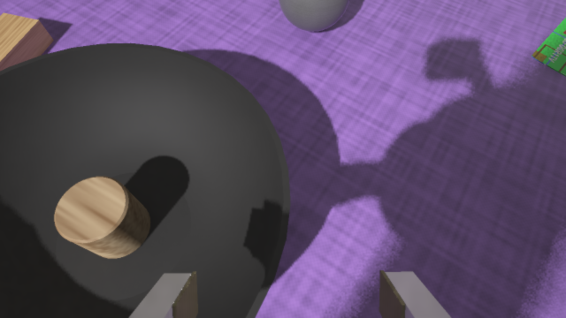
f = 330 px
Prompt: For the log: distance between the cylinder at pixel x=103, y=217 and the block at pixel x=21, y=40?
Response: Around 176 millimetres.

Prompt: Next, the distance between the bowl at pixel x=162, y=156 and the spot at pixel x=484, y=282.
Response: Around 203 millimetres.

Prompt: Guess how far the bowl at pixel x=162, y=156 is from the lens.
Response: Around 208 millimetres.

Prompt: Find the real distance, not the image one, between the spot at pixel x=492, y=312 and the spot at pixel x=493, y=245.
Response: Around 38 millimetres.

